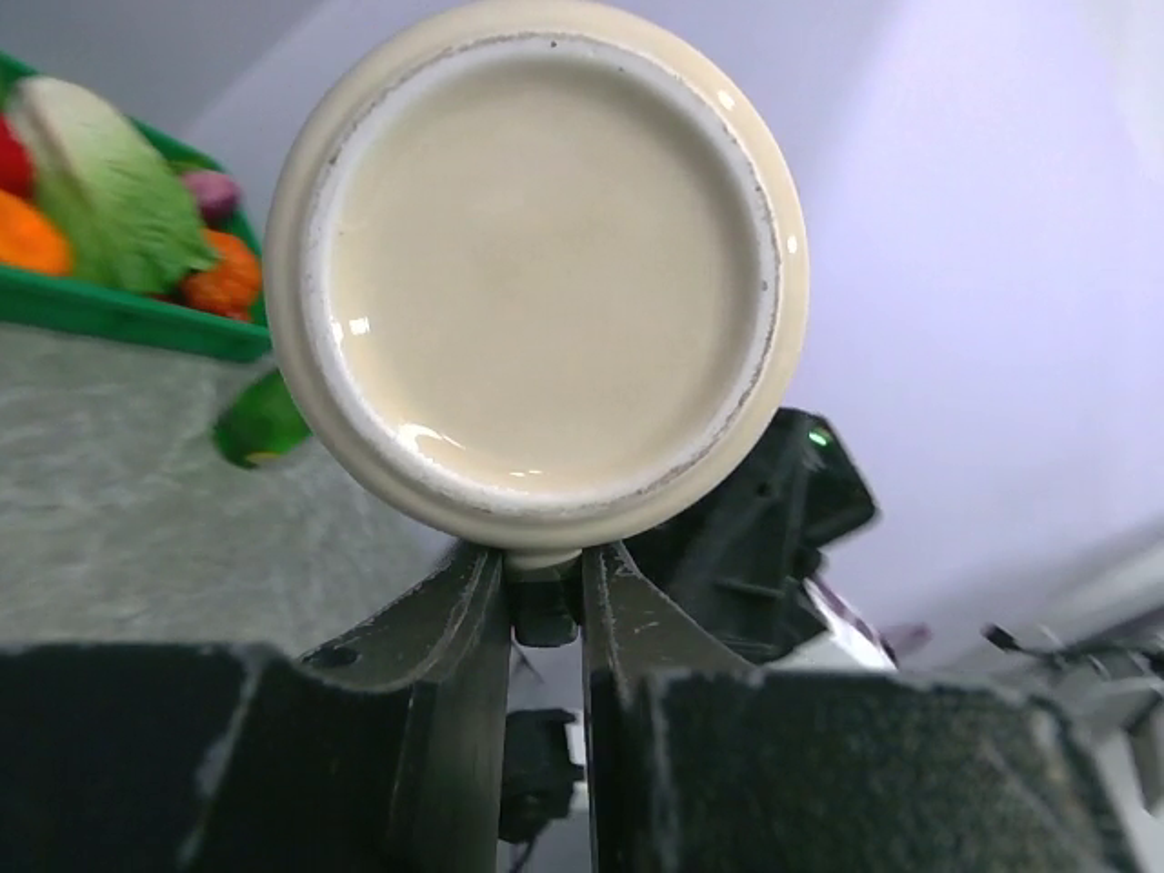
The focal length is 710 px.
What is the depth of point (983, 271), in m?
0.747
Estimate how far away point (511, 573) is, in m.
0.119
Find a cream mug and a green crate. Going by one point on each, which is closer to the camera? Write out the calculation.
Cream mug: at (535, 262), depth ~ 10.2 cm
Green crate: at (59, 304), depth ~ 52.0 cm
Comparison: 10.2 < 52.0
Answer: cream mug
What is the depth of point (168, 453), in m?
0.584
